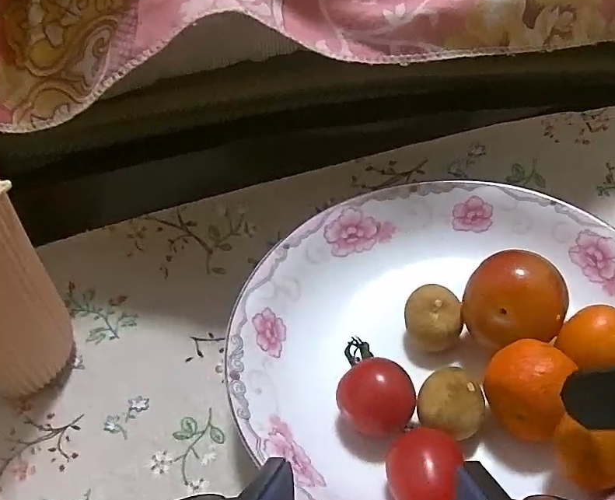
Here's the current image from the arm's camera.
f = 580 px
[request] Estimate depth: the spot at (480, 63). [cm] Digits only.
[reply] 28.7
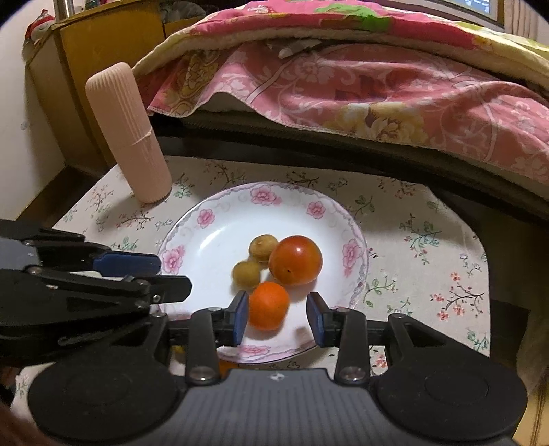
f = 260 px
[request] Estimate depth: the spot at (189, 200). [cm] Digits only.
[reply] 31.5
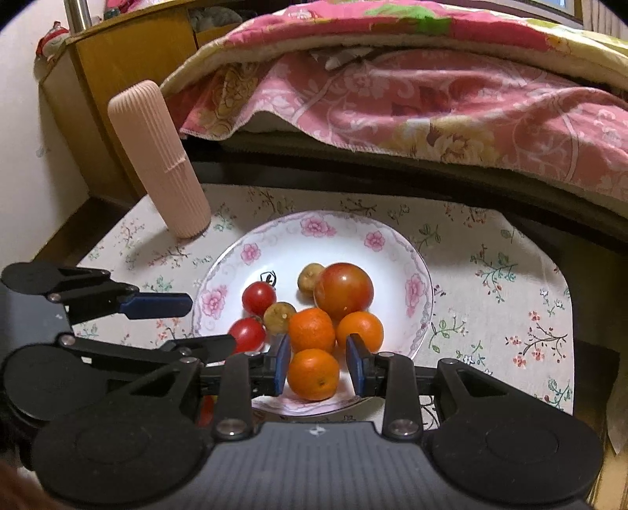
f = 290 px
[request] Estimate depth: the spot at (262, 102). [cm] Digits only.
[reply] 21.8
